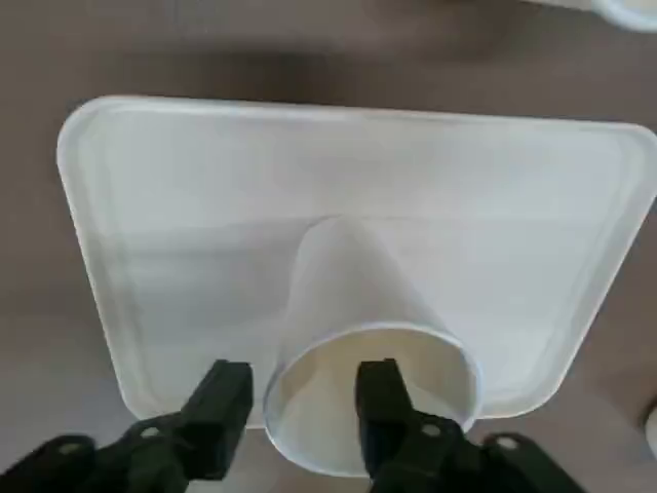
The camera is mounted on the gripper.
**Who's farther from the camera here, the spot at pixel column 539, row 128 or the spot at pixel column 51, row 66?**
The more distant is the spot at pixel column 539, row 128.

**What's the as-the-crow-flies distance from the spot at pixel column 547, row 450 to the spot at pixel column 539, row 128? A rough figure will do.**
Approximately 12 inches.

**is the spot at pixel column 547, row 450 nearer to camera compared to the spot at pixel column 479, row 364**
No.

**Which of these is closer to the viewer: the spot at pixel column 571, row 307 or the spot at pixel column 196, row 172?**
The spot at pixel column 196, row 172 is the nearer one.

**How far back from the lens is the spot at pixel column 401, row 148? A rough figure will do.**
I'd say 8 inches.

